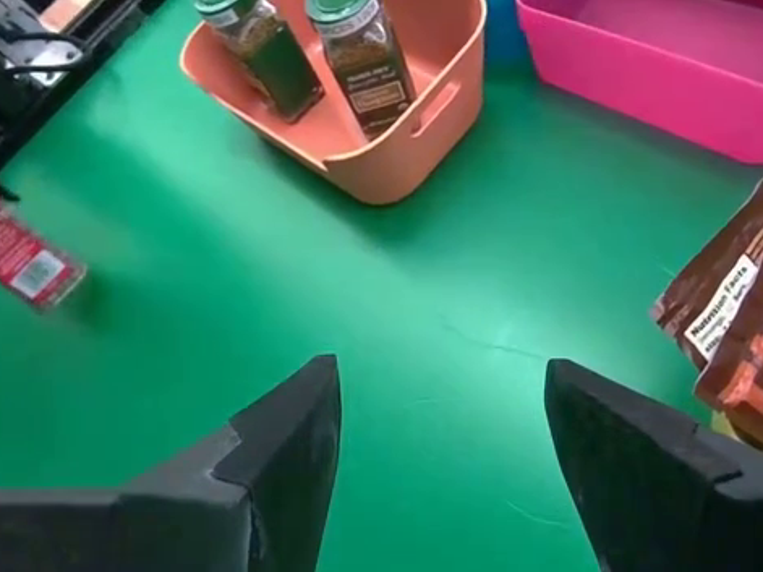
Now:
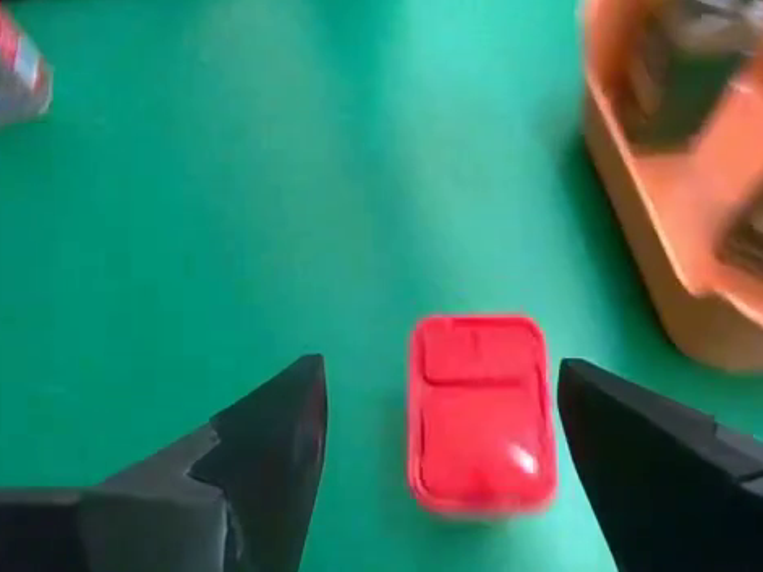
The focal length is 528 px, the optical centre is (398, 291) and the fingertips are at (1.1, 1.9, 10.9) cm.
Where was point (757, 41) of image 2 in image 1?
[276, 20]
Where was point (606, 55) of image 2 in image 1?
[225, 84]
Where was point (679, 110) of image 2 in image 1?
[286, 82]
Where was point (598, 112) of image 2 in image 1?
[243, 117]
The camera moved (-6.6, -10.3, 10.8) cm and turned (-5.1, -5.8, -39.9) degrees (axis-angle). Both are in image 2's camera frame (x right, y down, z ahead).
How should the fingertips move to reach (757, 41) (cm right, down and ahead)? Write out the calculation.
In image 1: (276, 20)
Lens distortion: small
With the camera's turn undone = (276, 20) rotated by (5.1, 5.8, 39.9) degrees = (550, -37)
Parallax in x = 550 - 757 = -207 px
Pixels from centre = 550 - 398 = 152 px
Depth = (focal length * move right - pixels from centre * move ahead) / parallax = (528 * (-6.6) - 152 * 10.8) / (-207) = (-3484.8 - 1641.6) / (-207) = -5126.4 / (-207) = 24.8 cm
Right of the camera ≈ 17.1 cm
Down from the camera ≈ -11.9 cm
From the fingertips = (right, down, depth) - fingertips = (17.1, -11.9, 24.8) - (1.1, 1.9, 10.9) = (16.0, -13.8, 13.9) cm
Between the fingers? no
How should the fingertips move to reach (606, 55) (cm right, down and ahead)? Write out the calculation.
In image 1: (225, 84)
Lens distortion: small
With the camera's turn undone = (225, 84) rotated by (5.1, 5.8, 39.9) degrees = (465, -14)
Parallax in x = 465 - 606 = -141 px
Pixels from centre = 465 - 398 = 67 px
Depth = (focal length * move right - pixels from centre * move ahead) / parallax = (528 * (-6.6) - 67 * 10.8) / (-141) = (-3484.8 - 723.6) / (-141) = -4208.4 / (-141) = 29.8 cm
Right of the camera ≈ 11.9 cm
Down from the camera ≈ -13.4 cm
From the fingertips = (right, down, depth) - fingertips = (11.9, -13.4, 29.8) - (1.1, 1.9, 10.9) = (10.8, -15.3, 18.9) cm
Between the fingers? no
